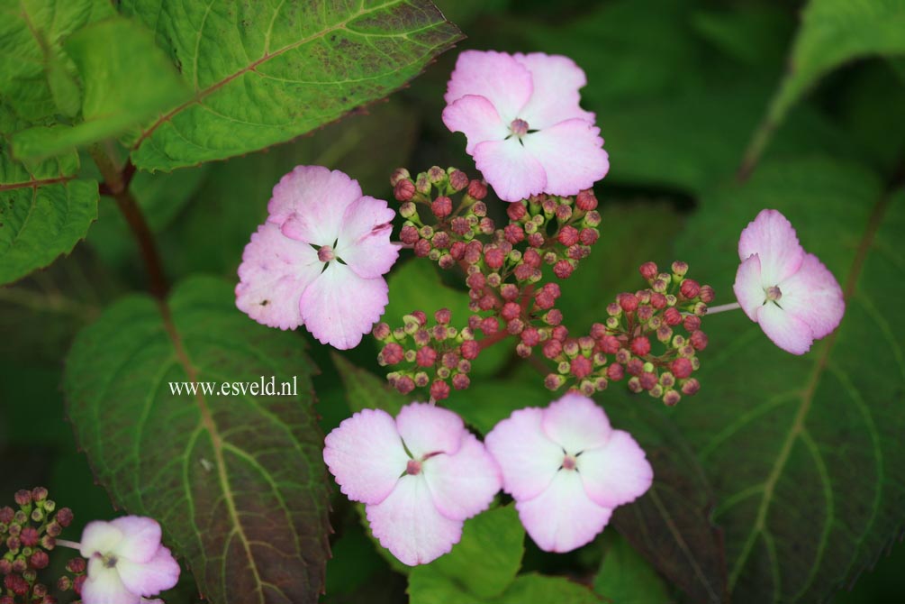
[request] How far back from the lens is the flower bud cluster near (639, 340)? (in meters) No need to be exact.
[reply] 0.21 m.
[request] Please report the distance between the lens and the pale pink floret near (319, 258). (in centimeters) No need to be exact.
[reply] 21 cm.
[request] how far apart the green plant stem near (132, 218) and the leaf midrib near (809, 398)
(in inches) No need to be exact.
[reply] 6 in.
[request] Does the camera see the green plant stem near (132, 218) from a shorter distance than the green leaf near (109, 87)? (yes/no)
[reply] No.
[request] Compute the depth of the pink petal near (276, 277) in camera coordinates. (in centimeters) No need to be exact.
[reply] 21 cm.
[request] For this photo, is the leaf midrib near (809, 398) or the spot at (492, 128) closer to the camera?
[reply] The spot at (492, 128).
